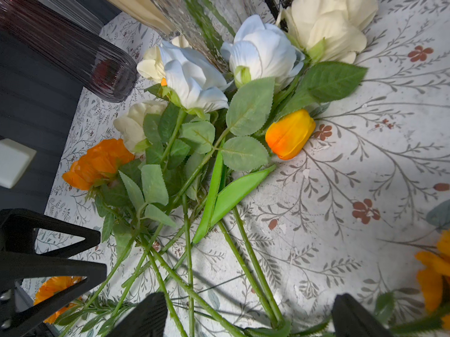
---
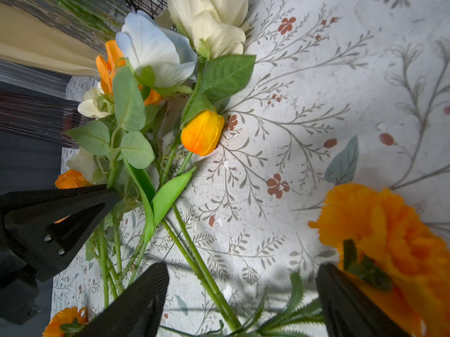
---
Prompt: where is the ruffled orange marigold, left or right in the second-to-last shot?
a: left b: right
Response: a

